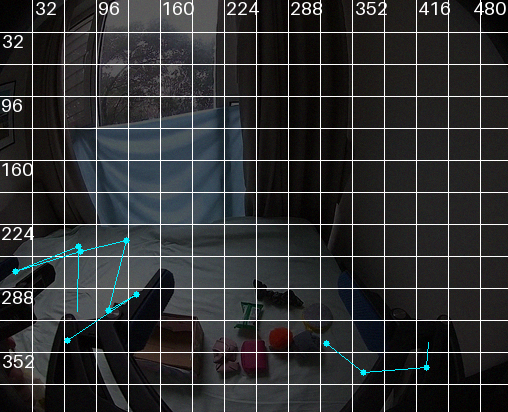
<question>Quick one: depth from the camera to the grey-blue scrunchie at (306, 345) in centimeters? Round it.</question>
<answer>Relative to the camera, the grey-blue scrunchie at (306, 345) sits at a depth of 41 cm.</answer>
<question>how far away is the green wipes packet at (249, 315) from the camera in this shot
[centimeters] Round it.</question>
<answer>The distance from the camera to the green wipes packet at (249, 315) is 53 cm.</answer>
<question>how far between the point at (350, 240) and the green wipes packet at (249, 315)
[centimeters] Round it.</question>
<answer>The vector from the point at (350, 240) to the green wipes packet at (249, 315) has a length of 63 cm.</answer>
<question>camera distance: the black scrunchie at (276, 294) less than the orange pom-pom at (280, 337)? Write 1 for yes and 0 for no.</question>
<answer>0</answer>
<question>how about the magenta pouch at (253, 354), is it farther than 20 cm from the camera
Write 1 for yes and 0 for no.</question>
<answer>1</answer>
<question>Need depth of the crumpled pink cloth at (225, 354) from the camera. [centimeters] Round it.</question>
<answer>The estimated depth of the crumpled pink cloth at (225, 354) from the camera is 42 cm.</answer>
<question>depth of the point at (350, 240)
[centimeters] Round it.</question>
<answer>The point at (350, 240) sits 89 cm from the camera.</answer>
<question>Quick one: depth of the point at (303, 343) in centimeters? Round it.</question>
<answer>Relative to the camera, the point at (303, 343) sits at a depth of 42 cm.</answer>
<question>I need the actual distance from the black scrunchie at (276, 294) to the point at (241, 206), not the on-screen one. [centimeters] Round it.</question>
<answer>As the crow flies, the black scrunchie at (276, 294) to the point at (241, 206) is 71 cm.</answer>
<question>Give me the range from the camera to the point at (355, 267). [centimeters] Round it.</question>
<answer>The camera sees the point at (355, 267) at a depth of 83 cm.</answer>
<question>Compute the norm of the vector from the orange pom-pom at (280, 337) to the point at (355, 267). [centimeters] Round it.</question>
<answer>A straight line from the orange pom-pom at (280, 337) to the point at (355, 267) would be 58 cm long.</answer>
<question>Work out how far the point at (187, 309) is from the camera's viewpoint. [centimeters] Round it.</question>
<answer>In this image, the depth of the point at (187, 309) is roughly 58 cm.</answer>
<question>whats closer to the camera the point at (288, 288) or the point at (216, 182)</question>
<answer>In this photo, of the point at (288, 288) and the point at (216, 182), the one closer to the camera is the point at (288, 288).</answer>
